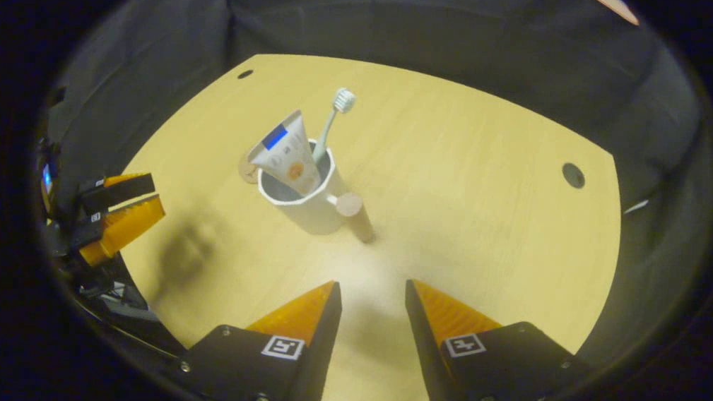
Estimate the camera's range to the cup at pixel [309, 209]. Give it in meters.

Looks like 0.200 meters.

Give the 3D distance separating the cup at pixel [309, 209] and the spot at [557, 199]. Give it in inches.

They're about 14.0 inches apart.

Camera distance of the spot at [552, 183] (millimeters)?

It's 264 millimeters away.

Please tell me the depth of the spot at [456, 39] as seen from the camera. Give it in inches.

That's 13.8 inches.

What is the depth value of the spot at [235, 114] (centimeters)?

The spot at [235, 114] sits about 43.5 centimeters away.

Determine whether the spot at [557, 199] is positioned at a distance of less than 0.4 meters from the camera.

yes

